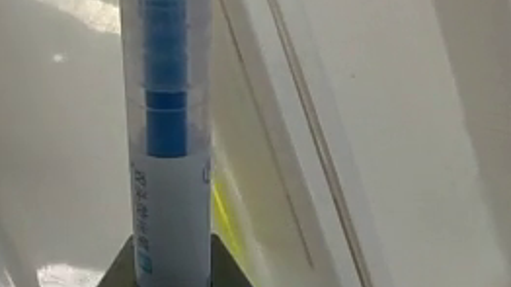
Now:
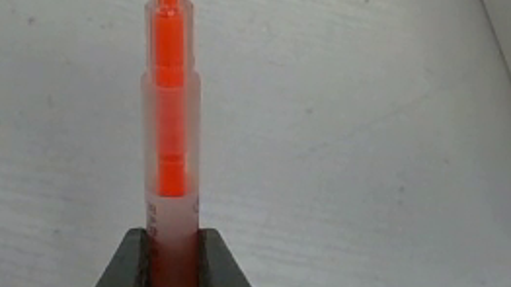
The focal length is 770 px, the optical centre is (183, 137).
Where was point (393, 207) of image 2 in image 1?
out of view
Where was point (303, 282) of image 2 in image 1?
out of view
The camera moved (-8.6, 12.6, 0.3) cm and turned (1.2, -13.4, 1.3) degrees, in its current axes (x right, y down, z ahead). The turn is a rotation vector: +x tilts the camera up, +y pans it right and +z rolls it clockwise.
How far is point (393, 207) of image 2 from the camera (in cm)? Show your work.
In image 1: out of view, so can't triangulate
Depth by eye ≈ 27.4 cm
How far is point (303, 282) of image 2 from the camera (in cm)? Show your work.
In image 1: out of view, so can't triangulate
Depth by eye ≈ 27.5 cm
